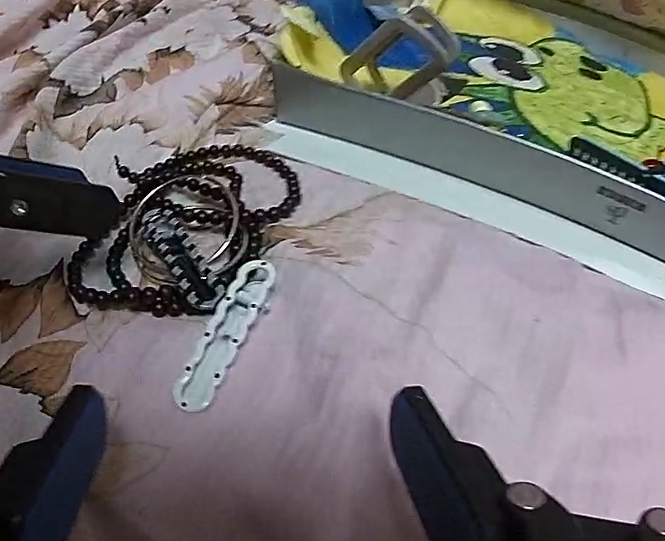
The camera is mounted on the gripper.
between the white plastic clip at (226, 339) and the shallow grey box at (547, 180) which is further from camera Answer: The shallow grey box
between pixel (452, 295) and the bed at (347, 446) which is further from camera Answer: Pixel (452, 295)
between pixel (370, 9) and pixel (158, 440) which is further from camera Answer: Pixel (370, 9)
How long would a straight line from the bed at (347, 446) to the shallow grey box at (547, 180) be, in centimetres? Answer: 14.5 centimetres
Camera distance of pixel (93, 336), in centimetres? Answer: 15.9 centimetres
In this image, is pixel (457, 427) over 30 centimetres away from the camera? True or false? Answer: False
